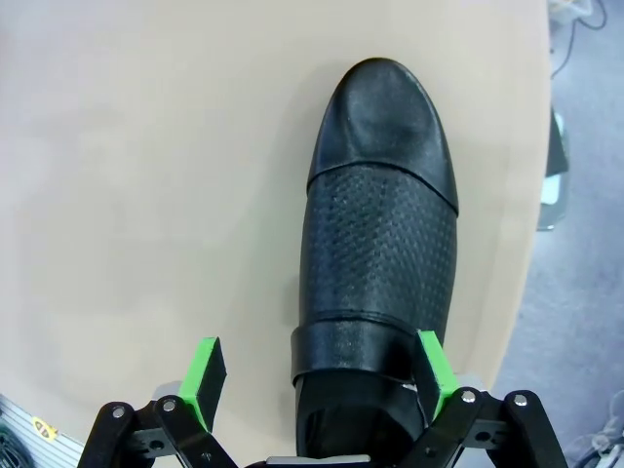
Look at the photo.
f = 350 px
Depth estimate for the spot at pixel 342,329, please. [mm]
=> It's 147 millimeters away.
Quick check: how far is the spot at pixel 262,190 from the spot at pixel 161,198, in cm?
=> ~7.5 centimeters
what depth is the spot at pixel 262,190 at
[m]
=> Roughly 0.223 meters from the viewpoint.
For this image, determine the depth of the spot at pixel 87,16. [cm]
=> I'd estimate 21.5 centimeters.
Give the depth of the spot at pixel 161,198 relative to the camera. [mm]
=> 232 millimeters.
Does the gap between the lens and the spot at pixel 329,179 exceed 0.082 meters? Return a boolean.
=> true
